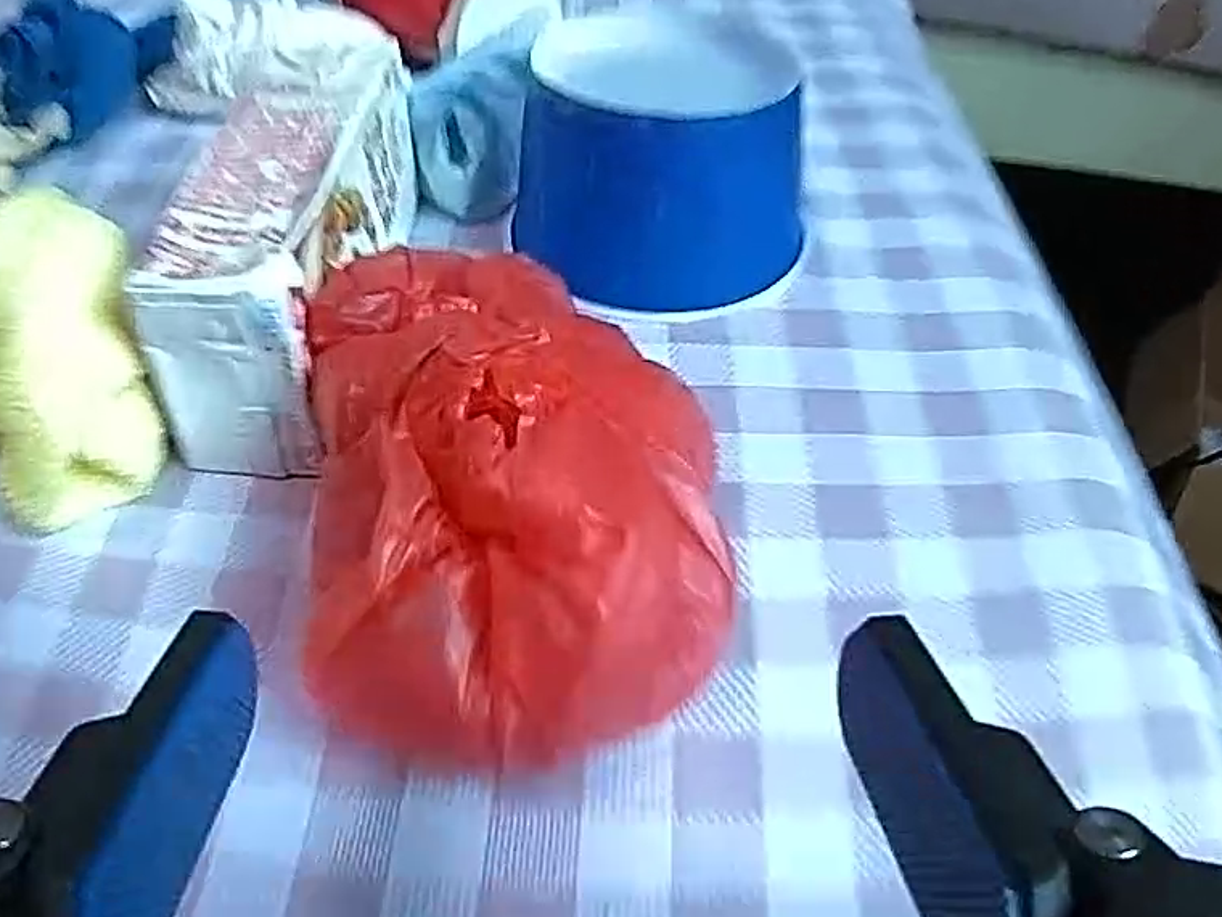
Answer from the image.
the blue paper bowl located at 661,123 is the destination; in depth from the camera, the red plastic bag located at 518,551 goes farther
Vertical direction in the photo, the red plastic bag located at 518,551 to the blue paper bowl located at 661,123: up.
